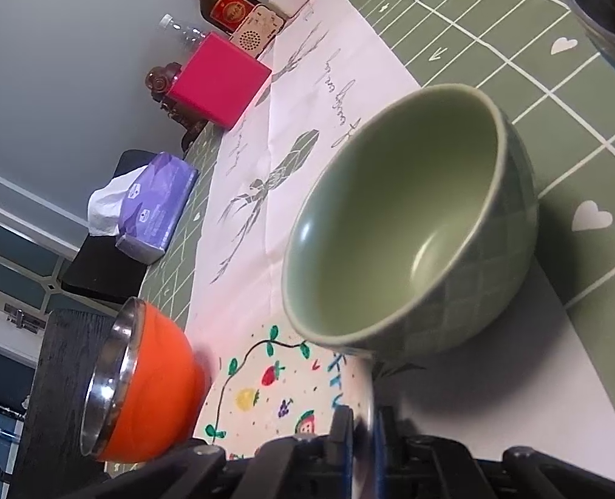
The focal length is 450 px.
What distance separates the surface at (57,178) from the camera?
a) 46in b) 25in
a
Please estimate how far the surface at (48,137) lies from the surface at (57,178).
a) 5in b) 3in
a
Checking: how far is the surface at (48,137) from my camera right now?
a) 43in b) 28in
a
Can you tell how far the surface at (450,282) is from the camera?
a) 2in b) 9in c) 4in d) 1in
c
